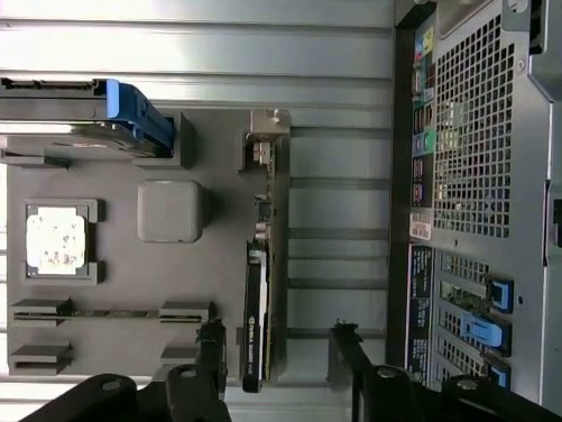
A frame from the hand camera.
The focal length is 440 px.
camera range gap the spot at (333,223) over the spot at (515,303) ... 0.144 m
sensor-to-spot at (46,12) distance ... 0.332 m
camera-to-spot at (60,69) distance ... 0.334 m
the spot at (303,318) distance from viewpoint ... 0.353 m
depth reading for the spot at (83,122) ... 0.186 m
